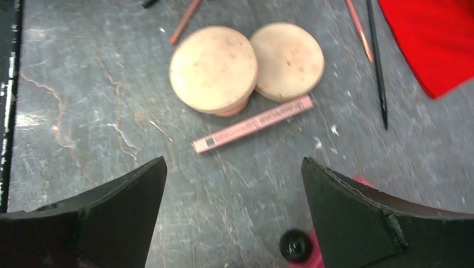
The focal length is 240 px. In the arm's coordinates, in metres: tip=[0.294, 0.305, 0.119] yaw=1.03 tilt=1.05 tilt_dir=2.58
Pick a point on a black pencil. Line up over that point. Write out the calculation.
Black pencil: pixel (380, 85)
Spot straight below the gripper: (229, 167)
Offset right in the image: about 0.171 m
Offset up in the image: about 0.092 m
Image right, in the arm's axes = (cos(yaw), sin(yaw)) = (cos(1.03), sin(1.03)) = (0.515, 0.857)
Image up, in the arm's axes = (-sin(yaw), cos(yaw)) = (-0.857, 0.515)
Move = offset right * image right + offset up * image up = 0.171 * (0.515, 0.857) + 0.092 * (-0.857, 0.515) = (0.009, 0.194) m
New position = tip + move = (0.294, 0.305) + (0.009, 0.194) = (0.303, 0.499) m
Length of the move = sqrt(0.009^2 + 0.194^2) = 0.194 m
Already lined up (within 0.02 m)? 0.194 >= 0.02, so no
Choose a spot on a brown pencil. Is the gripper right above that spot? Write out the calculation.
Brown pencil: pixel (356, 19)
Spot straight below the gripper: (229, 167)
Offset right in the image: about 0.148 m
Offset up in the image: about 0.173 m
Image right, in the arm's axes = (cos(yaw), sin(yaw)) = (cos(1.03), sin(1.03)) = (0.515, 0.857)
Image up, in the arm's axes = (-sin(yaw), cos(yaw)) = (-0.857, 0.515)
Move = offset right * image right + offset up * image up = 0.148 * (0.515, 0.857) + 0.173 * (-0.857, 0.515) = (-0.072, 0.216) m
New position = tip + move = (0.294, 0.305) + (-0.072, 0.216) = (0.222, 0.521) m
Length of the move = sqrt((-0.072)^2 + 0.216^2) = 0.228 m
Lined up (within 0.02 m)? 0.228 >= 0.02, so no
